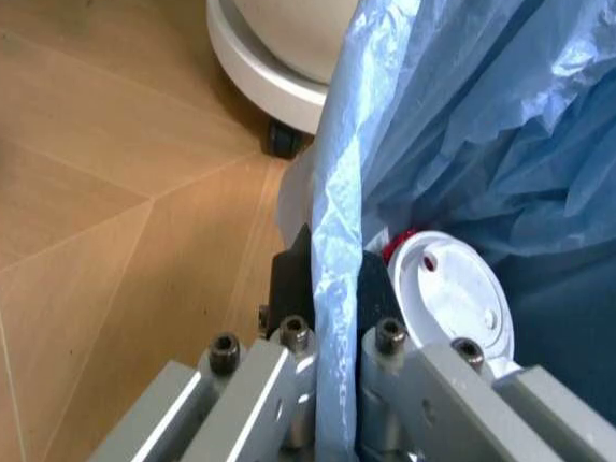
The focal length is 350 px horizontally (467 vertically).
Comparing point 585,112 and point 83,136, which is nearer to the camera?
point 585,112

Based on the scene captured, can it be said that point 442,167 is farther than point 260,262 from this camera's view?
No

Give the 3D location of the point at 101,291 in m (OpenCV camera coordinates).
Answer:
(-0.252, 0.055, 0.411)

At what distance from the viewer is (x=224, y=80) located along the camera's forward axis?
564 mm

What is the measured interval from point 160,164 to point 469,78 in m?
0.417

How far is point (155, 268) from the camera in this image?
0.433 meters

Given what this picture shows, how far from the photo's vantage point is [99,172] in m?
0.465

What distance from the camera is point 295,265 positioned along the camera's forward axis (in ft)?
0.377

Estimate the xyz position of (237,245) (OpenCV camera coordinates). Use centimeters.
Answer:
(-9.5, 1.5, 46.3)

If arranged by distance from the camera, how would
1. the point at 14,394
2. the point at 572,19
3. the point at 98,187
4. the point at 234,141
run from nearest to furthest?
the point at 572,19
the point at 14,394
the point at 98,187
the point at 234,141

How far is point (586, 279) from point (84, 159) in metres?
0.545

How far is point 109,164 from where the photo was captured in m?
0.472

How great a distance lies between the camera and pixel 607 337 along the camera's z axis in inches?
7.79

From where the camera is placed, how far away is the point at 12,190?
1.418 ft

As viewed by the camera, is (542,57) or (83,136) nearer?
(542,57)

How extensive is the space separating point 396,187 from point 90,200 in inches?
16.05

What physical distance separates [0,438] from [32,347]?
72 millimetres

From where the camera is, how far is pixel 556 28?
16.1 cm

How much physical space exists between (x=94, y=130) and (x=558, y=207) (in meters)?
0.538

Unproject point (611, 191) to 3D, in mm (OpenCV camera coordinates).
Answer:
(156, -15, 186)

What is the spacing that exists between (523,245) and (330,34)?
25.2 centimetres

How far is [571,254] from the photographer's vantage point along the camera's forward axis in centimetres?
20.7

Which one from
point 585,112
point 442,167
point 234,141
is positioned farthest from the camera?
point 234,141
